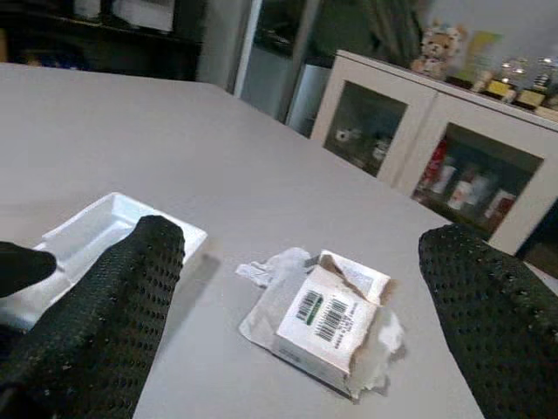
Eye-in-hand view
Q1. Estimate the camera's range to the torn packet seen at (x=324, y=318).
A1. ~25.5 centimeters

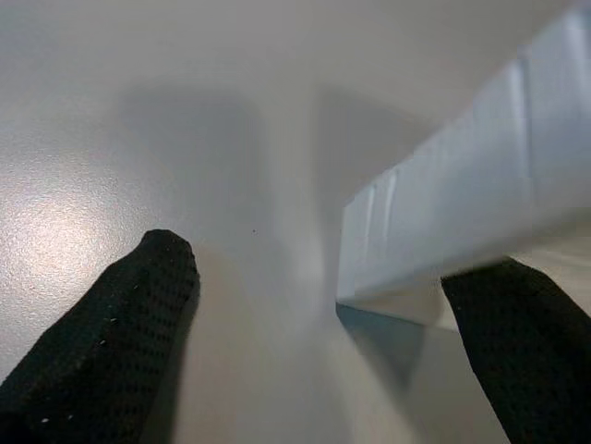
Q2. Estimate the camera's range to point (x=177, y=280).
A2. ~8.1 centimeters

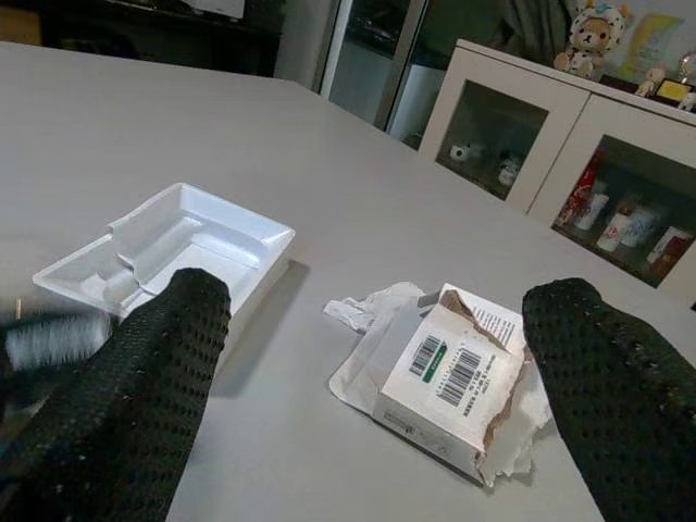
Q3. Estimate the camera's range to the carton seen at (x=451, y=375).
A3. ~23.0 centimeters

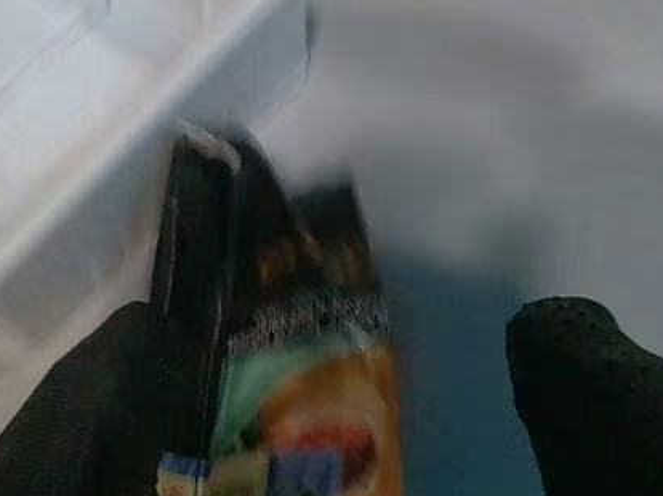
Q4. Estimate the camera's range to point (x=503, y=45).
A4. ~19.1 centimeters

